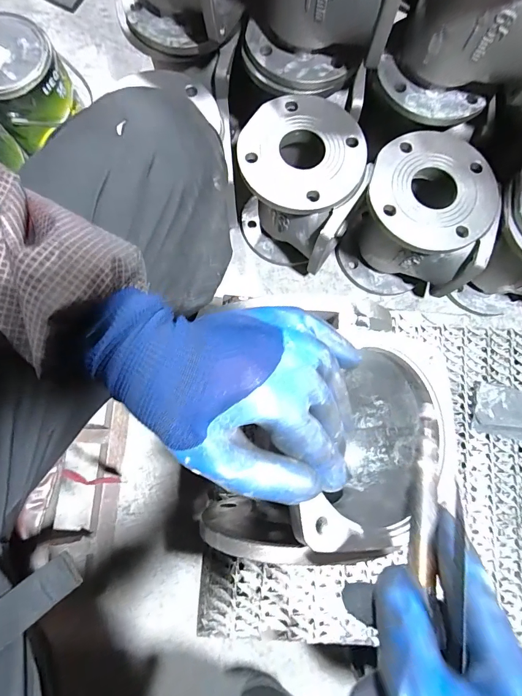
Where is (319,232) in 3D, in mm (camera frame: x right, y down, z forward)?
(82, -162, 512)

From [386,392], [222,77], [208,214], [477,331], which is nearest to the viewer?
[208,214]

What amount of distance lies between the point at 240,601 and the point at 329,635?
10.3 cm

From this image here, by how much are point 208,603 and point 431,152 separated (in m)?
0.64

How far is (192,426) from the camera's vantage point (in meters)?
0.18

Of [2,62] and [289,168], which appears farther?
[2,62]

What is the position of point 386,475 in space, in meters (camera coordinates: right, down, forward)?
(0.113, 0.115, 0.329)

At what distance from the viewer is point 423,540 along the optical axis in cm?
21.1

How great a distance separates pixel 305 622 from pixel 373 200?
1.726 ft

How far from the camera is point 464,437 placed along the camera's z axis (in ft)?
1.49

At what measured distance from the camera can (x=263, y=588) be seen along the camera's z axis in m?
0.41

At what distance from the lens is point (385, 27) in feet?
1.43

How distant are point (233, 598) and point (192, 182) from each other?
16.77 inches

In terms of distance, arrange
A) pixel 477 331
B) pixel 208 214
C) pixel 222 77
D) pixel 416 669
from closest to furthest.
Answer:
pixel 416 669 < pixel 208 214 < pixel 477 331 < pixel 222 77

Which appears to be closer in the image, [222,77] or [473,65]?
[473,65]

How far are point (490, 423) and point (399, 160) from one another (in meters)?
0.37

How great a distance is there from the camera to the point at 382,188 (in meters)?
0.51

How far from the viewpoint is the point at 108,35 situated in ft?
2.52

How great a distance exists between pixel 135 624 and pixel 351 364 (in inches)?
24.06

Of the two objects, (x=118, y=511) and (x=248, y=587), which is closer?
(x=248, y=587)

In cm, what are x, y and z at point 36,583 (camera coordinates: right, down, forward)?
(-18.2, 19.1, 29.6)

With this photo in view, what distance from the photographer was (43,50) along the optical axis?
0.58m

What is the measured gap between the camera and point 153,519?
2.009 feet
